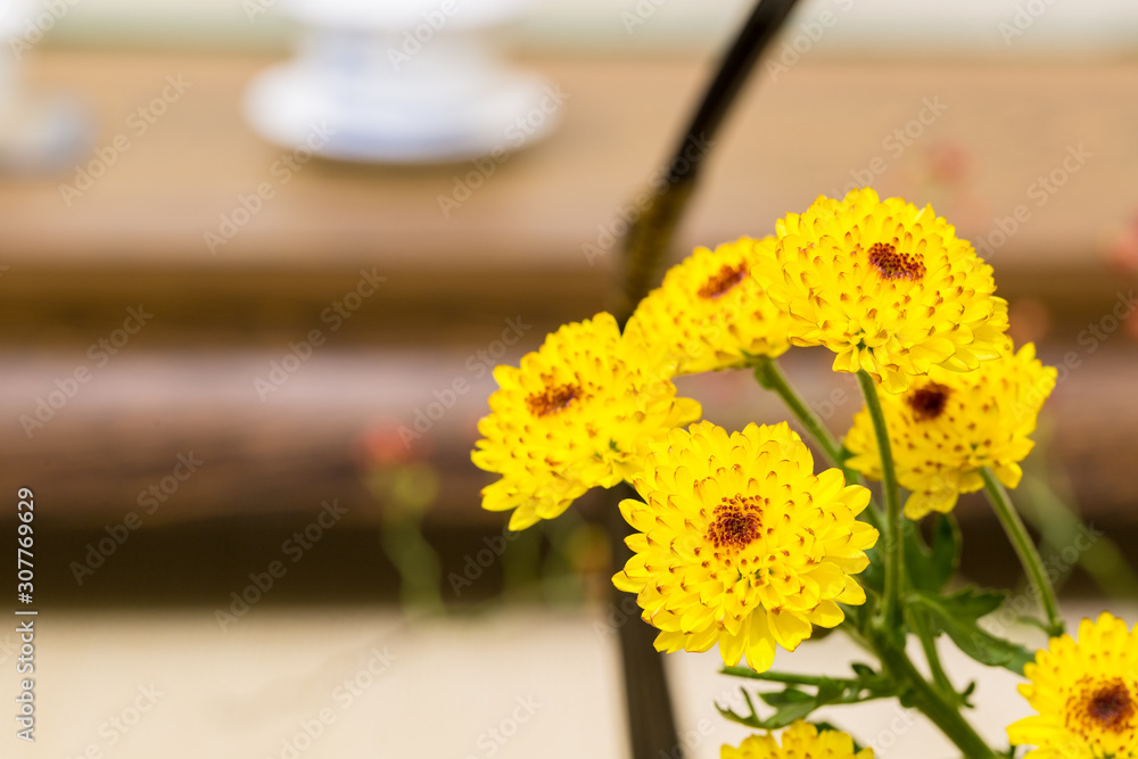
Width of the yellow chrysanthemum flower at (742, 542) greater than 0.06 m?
no
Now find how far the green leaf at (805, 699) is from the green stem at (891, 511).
about 0.038 m
